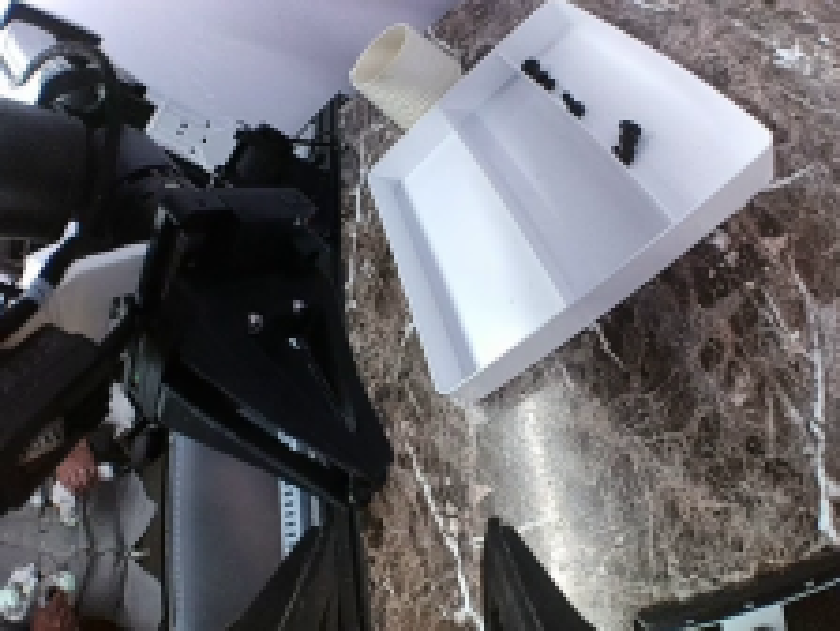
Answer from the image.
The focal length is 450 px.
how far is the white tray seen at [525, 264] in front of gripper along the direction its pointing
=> about 241 mm
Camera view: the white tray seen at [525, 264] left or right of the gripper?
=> right
